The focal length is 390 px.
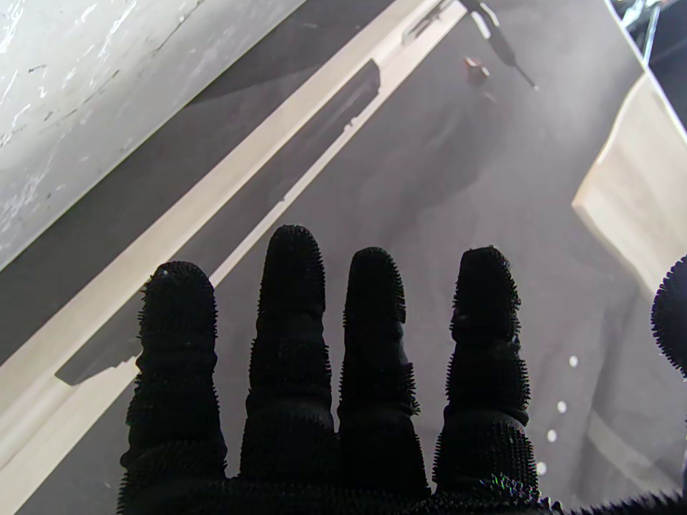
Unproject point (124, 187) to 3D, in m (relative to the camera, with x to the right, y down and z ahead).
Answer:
(-0.248, -0.079, 0.465)

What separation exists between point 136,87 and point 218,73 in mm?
159

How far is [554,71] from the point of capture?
0.814 metres

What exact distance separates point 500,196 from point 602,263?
0.995ft

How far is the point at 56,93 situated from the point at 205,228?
0.713 feet

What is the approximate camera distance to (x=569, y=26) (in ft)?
2.811

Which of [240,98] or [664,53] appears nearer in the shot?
[240,98]

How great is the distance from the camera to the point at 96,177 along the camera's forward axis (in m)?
0.444

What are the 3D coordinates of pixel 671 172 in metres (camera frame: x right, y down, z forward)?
(0.855, -0.223, 0.952)

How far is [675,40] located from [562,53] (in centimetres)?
299.1

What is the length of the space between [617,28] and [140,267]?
1.207 metres

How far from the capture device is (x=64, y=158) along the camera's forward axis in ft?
1.210

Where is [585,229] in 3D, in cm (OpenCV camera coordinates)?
(51.4, -5.8, 79.1)

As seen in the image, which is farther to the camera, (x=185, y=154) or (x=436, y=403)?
(x=436, y=403)

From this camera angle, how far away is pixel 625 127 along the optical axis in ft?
2.932

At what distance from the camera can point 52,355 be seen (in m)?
0.407

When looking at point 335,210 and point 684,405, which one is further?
point 684,405

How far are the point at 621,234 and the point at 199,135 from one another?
2.882 feet

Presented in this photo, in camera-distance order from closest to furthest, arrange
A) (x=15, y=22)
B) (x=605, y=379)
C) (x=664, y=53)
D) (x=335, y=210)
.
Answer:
(x=15, y=22) < (x=335, y=210) < (x=605, y=379) < (x=664, y=53)

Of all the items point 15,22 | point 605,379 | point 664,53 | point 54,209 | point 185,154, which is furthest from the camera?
point 664,53

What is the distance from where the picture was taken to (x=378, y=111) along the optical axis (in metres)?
0.633

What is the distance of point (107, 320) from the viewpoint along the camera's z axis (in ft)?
1.421

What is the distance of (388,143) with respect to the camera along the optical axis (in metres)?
0.631
